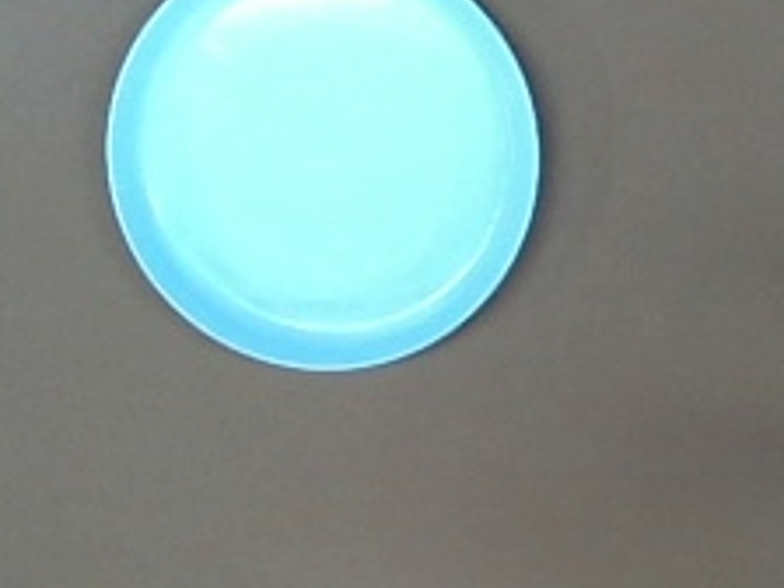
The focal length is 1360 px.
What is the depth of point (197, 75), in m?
0.588
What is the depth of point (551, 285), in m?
0.605
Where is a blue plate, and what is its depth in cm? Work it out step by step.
Location: (327, 155)
Endpoints: (106, 154), (540, 154)
Size in pixels = 540 - 106 = 434 px
Real size ≈ 18.8 cm
Depth = focal length * real size / size in pixels = 1360 * 18.8 / 434 = 58.9 cm
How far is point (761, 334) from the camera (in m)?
0.608
